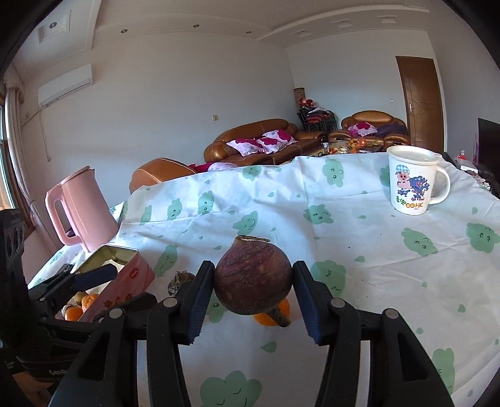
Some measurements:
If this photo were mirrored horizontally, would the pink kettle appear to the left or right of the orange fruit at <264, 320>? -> right
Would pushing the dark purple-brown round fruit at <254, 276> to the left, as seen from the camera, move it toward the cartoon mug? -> no
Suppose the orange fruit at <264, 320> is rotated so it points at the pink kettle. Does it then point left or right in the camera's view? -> left
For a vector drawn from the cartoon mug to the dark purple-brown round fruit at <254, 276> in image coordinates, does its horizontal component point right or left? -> left
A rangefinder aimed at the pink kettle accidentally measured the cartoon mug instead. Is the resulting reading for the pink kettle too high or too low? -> too low
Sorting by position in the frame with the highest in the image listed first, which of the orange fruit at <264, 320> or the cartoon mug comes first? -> the cartoon mug
